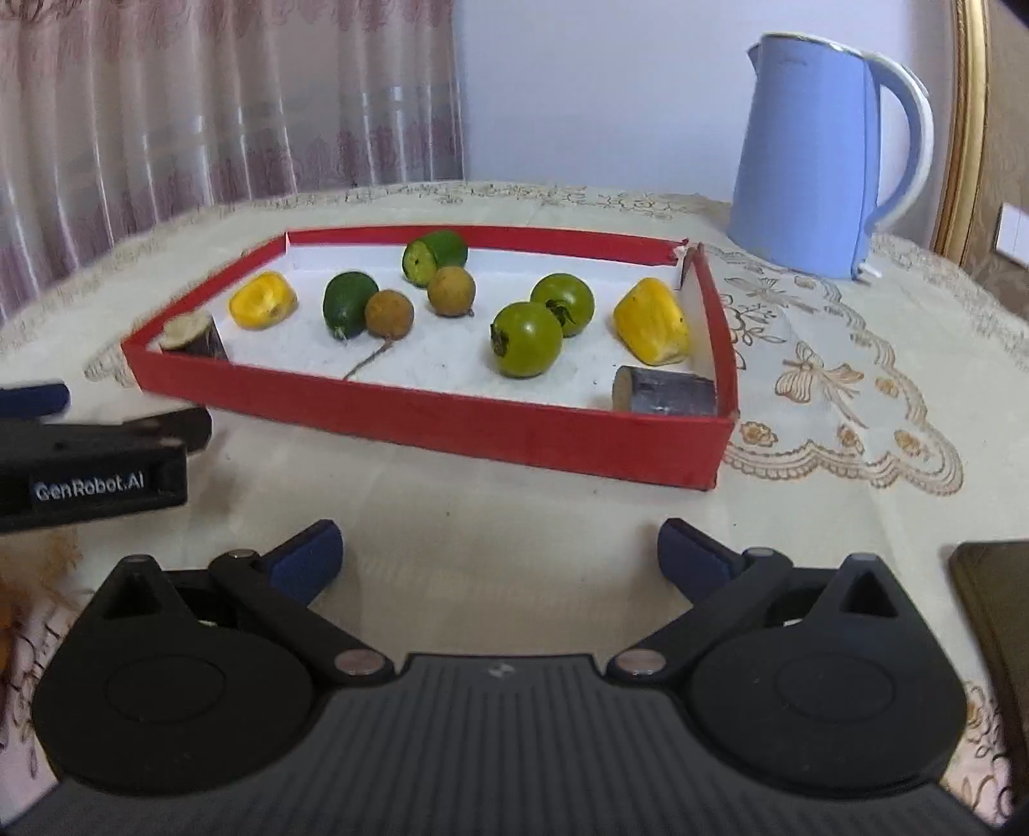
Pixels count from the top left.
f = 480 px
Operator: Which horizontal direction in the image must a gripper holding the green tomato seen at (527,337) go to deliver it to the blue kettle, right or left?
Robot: right
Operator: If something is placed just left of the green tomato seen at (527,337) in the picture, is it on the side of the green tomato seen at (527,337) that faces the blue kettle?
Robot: no
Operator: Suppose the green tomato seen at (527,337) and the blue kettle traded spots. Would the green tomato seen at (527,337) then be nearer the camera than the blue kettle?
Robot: no
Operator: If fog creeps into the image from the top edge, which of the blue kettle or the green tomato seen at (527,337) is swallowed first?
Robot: the blue kettle
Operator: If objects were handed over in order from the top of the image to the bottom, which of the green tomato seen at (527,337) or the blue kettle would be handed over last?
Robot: the green tomato
